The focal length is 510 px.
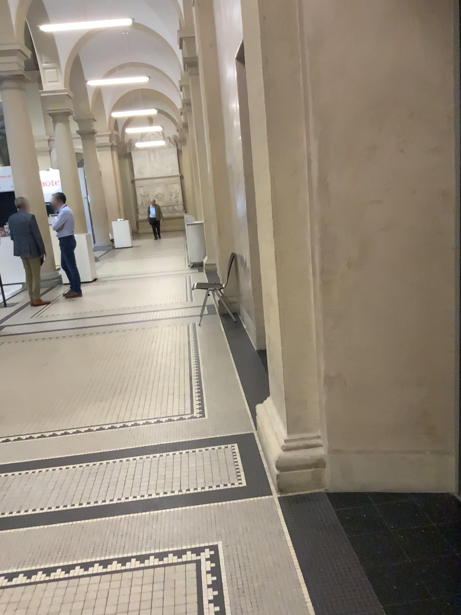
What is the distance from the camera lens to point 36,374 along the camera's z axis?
4.81 meters

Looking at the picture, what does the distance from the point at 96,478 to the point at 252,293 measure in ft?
7.58

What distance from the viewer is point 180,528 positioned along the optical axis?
2.40 m

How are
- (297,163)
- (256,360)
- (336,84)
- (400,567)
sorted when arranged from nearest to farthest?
(400,567) → (336,84) → (297,163) → (256,360)

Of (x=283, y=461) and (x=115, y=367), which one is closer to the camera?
(x=283, y=461)

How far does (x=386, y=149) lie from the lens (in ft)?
7.32

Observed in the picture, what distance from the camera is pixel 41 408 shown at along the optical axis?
13.2ft

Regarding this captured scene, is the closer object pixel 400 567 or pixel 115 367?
pixel 400 567

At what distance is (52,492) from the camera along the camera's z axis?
283 centimetres

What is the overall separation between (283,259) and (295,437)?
0.94 metres

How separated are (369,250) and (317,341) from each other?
20.1 inches

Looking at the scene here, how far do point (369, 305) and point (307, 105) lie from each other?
942mm

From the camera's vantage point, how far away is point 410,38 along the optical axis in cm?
212

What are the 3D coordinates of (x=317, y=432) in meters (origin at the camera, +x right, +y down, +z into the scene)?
(0.45, 0.66, 2.67)

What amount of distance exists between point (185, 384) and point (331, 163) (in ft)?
8.31

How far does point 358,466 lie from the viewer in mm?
2578

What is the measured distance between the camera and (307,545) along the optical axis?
2209 millimetres

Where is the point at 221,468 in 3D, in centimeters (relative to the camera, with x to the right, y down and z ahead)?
(-6, 92, 291)

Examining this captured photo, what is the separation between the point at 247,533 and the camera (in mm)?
2324

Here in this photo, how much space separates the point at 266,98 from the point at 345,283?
920 millimetres

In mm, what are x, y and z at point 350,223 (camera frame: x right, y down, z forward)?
(540, -372, 2322)

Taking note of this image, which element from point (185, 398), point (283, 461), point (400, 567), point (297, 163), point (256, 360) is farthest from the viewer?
point (256, 360)
